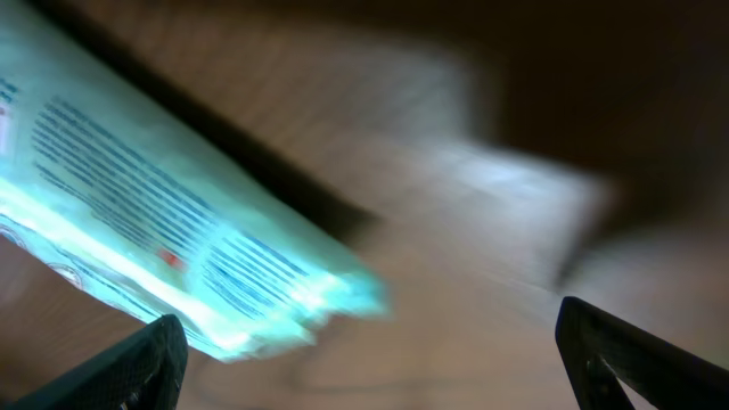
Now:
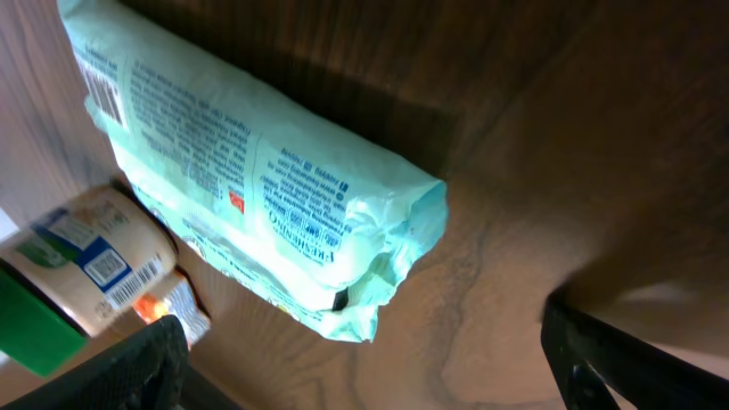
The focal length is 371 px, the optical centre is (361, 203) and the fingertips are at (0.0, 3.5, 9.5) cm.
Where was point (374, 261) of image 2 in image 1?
[306, 320]
